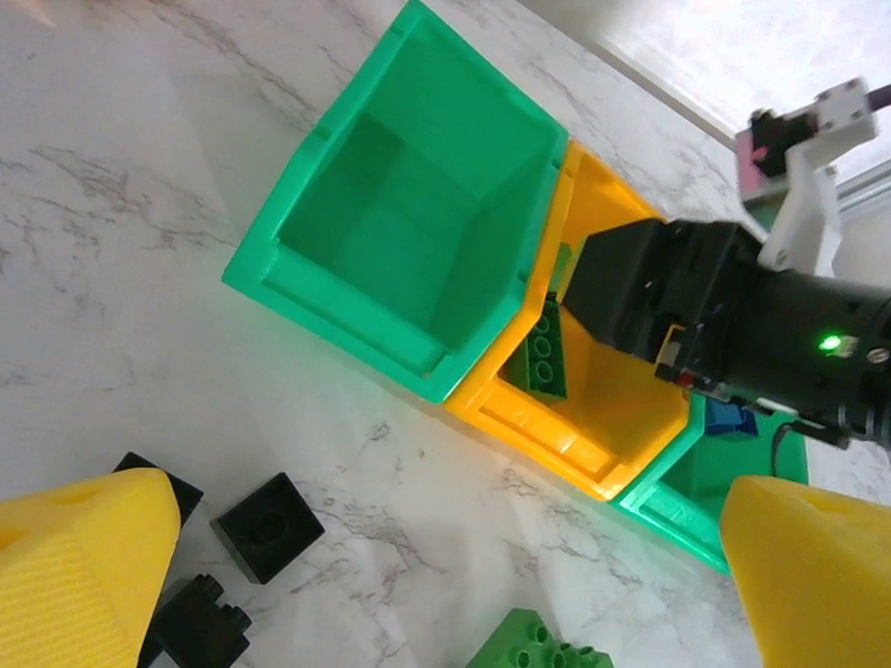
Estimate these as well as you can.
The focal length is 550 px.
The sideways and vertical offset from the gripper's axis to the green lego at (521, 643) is 3.6 cm to the right and 19.2 cm down.
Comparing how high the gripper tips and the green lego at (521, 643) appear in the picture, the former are higher.
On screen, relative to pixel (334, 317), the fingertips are lower.
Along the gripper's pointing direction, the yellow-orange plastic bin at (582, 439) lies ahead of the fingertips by 16.1 cm.
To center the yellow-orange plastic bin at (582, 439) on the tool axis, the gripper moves 7.2 cm to the right and 12.4 cm down.
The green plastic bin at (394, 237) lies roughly 25.2 cm from the fingertips.
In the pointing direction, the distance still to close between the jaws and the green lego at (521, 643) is 8.8 cm.
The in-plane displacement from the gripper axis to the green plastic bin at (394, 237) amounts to 3.5 cm to the left and 4.0 cm down.
